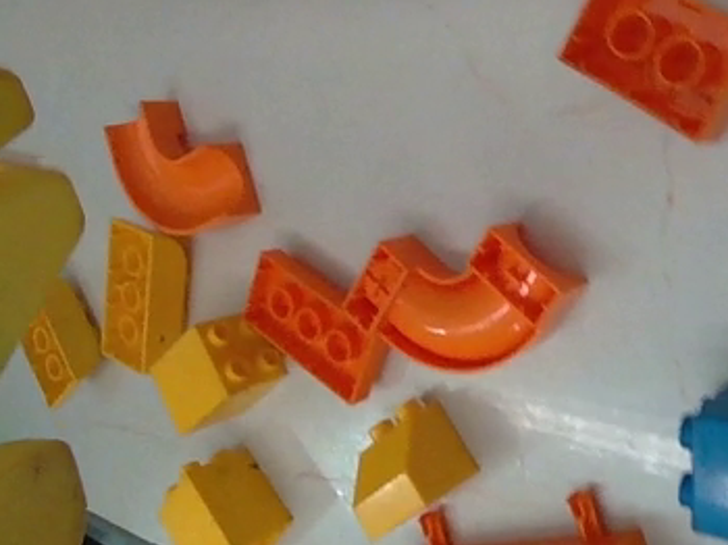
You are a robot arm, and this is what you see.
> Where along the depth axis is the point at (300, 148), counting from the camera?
32.4 cm
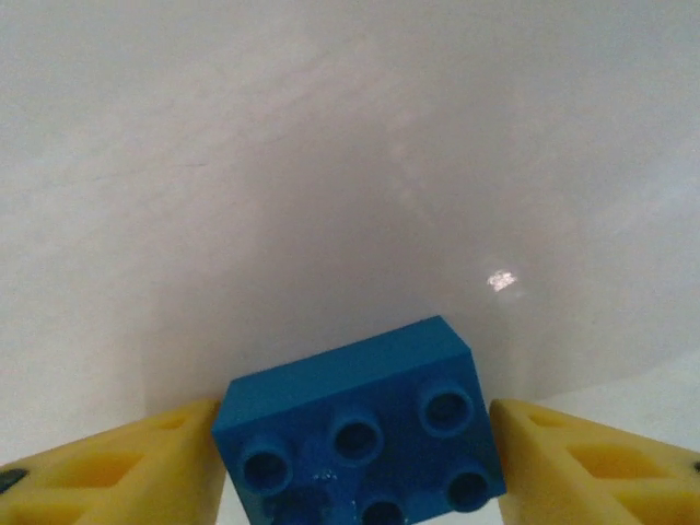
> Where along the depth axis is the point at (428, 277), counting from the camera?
9.1 cm
